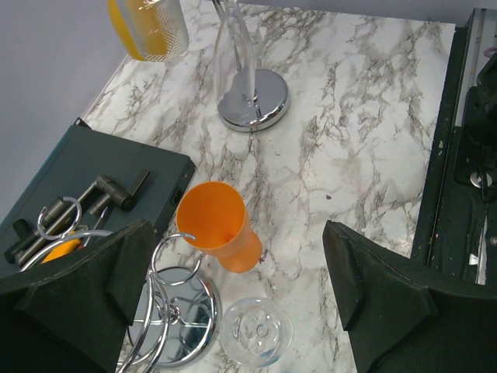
**Compute the depth of the orange cup near (218, 234) in camera coordinates.**
Approximately 17.2 inches.

**What left-right shift would put the TCP in line with the orange cup near (218, 234)?**
Left by 1.6 inches.

